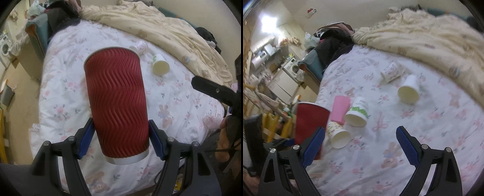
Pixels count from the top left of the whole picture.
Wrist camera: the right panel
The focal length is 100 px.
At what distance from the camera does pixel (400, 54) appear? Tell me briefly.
The distance from the camera to pixel (400, 54) is 45.0 cm.
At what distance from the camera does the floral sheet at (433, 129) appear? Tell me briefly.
The distance from the camera to the floral sheet at (433, 129) is 19.8 cm.
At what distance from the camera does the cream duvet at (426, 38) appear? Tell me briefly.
The distance from the camera to the cream duvet at (426, 38) is 35.8 cm.
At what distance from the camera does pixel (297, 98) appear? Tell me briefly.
The distance from the camera to pixel (297, 98) is 183.1 cm.
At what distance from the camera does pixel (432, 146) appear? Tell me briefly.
The distance from the camera to pixel (432, 146) is 17.3 cm.
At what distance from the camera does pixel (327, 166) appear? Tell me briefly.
The distance from the camera to pixel (327, 166) is 23.9 cm.
